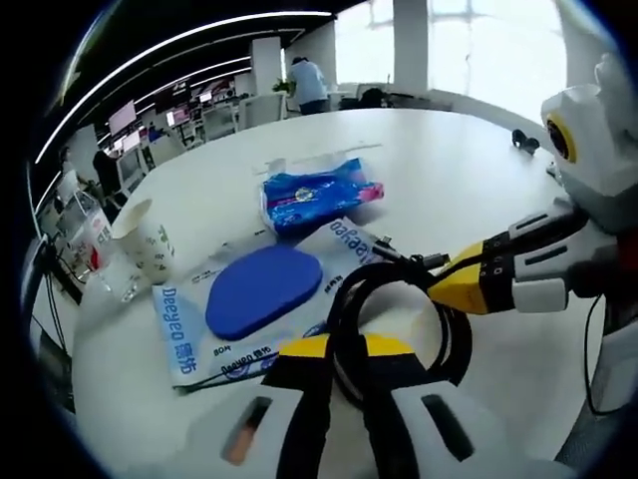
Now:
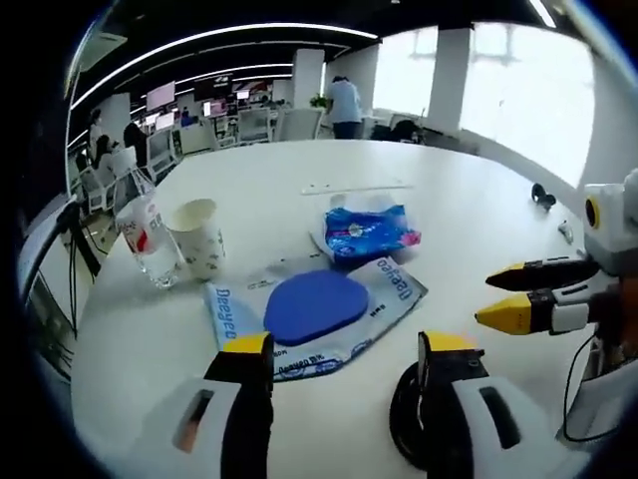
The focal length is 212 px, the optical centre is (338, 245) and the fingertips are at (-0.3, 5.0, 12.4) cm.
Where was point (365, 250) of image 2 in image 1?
[314, 215]
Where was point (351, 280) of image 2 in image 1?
[300, 252]
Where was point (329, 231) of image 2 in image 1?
[270, 202]
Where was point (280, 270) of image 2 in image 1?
[223, 256]
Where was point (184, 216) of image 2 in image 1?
[129, 222]
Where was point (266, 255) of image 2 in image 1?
[215, 244]
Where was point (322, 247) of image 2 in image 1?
[266, 222]
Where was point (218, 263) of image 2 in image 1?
[166, 263]
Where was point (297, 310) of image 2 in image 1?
[240, 298]
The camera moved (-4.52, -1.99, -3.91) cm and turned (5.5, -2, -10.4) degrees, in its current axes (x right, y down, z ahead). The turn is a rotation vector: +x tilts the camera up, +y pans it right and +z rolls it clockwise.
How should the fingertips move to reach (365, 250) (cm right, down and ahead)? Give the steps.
In image 1: (314, 215)
Lens distortion: small
Without the rotation = (314, 215) rotated by (-5.5, 2, 10.4) degrees = (326, 232)
Parallax in x = 326 - 365 = -39 px
Pixels from centre = 326 - 338 = -12 px
Depth = (focal length * move right - pixels from centre * move ahead) / parallax = (212 * (-4.52) - (-12) * (-3.91)) / (-39) = (-958.24 - 46.92) / (-39) = -1005.16 / (-39) = 25.8 cm
Right of the camera = (x - centre x) * depth / focal length = (365 - 338) * 25.8 / 212 = 3.3 cm
Down from the camera = (y - centre y) * depth / focal length = (250 - 245) * 25.8 / 212 = 0.6 cm
Offset = (right, down, depth) - fingertips = (3.3, 0.6, 25.8) - (-0.3, 5.0, 12.4) = (3.6, -4.4, 13.4) cm
Would closing now pinch that exact spot? no
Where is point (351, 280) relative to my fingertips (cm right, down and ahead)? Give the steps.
In image 1: (300, 252)
Lens distortion: small
Without the rotation = (300, 252) rotated by (-5.5, 2, 10.4) degrees = (305, 266)
Parallax in x = 305 - 351 = -46 px
Pixels from centre = 305 - 338 = -33 px
Depth = (focal length * move right - pixels from centre * move ahead) / parallax = (212 * (-4.52) - (-33) * (-3.91)) / (-46) = (-958.24 - 129.03) / (-46) = -1087.27 / (-46) = 23.6 cm
Right of the camera = (x - centre x) * depth / focal length = (351 - 338) * 23.6 / 212 = 1.4 cm
Down from the camera = (y - centre y) * depth / focal length = (280 - 245) * 23.6 / 212 = 3.9 cm
Offset = (right, down, depth) - fingertips = (1.4, 3.9, 23.6) - (-0.3, 5.0, 12.4) = (1.7, -1.1, 11.2) cm
Would closing now pinch that exact spot? no
